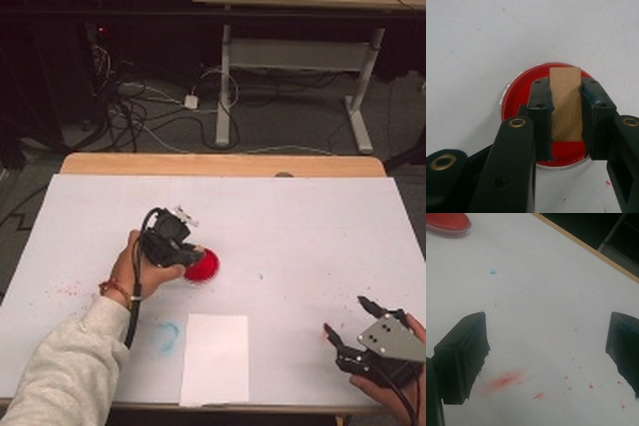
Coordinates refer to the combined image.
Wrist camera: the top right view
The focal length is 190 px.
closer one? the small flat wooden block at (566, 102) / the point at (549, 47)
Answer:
small flat wooden block at (566, 102)
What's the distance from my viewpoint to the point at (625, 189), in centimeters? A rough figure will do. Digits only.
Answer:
7
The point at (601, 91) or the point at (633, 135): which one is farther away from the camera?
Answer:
point at (601, 91)
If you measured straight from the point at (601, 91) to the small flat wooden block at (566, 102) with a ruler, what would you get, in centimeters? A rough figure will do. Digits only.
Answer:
2
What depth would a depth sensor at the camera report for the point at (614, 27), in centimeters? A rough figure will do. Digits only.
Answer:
17
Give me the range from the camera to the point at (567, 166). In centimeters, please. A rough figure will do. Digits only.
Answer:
14
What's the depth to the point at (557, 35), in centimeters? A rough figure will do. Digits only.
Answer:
17
